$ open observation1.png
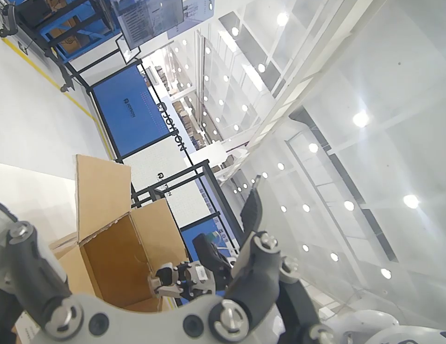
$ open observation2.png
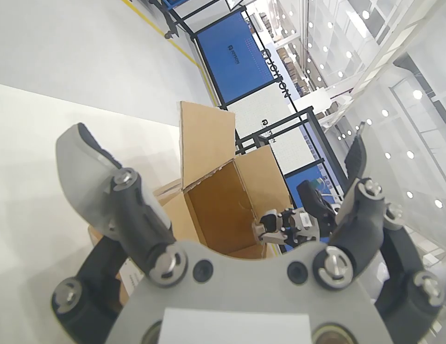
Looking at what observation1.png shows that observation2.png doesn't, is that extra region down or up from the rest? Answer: up
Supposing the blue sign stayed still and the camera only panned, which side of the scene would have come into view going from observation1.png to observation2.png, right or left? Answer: left
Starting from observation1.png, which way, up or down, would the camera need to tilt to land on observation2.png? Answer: down
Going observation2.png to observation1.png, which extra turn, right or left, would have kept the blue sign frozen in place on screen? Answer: left
